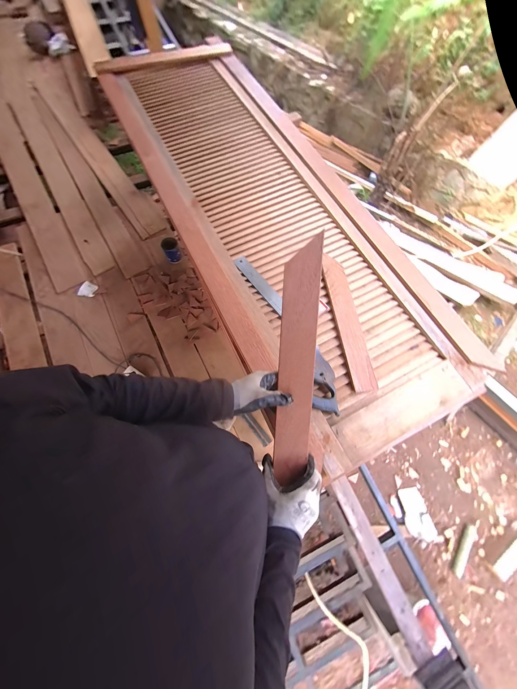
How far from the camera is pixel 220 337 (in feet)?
4.587

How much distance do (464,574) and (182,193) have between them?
2831mm

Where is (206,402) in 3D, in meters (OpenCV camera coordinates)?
(-0.089, 0.098, 0.389)

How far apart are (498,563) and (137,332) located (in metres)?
2.862

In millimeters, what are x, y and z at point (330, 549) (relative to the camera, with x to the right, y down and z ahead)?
(414, 1177, 1305)

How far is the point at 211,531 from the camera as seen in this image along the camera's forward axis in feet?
0.738

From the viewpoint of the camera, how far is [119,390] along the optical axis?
1.197 feet

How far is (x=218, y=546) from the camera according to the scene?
0.716 ft

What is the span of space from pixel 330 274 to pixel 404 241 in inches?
75.55

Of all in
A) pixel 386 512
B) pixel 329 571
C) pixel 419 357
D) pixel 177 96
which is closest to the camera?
pixel 419 357

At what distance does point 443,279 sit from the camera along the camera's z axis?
2148 millimetres

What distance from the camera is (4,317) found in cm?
145.0

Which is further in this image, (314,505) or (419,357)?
(419,357)

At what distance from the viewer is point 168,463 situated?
24.2cm

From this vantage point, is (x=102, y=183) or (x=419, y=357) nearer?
(x=419, y=357)

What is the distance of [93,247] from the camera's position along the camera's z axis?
1572 millimetres

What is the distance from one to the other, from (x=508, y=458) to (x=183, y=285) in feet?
8.990

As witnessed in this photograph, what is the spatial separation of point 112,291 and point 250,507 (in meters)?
1.625

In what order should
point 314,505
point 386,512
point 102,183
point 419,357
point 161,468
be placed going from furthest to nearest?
point 102,183 > point 386,512 > point 419,357 > point 314,505 > point 161,468

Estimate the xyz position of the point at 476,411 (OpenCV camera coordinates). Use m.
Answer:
(1.772, 0.546, 1.857)

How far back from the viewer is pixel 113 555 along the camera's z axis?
0.198 meters

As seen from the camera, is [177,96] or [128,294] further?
[128,294]

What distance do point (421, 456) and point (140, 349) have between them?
2258mm
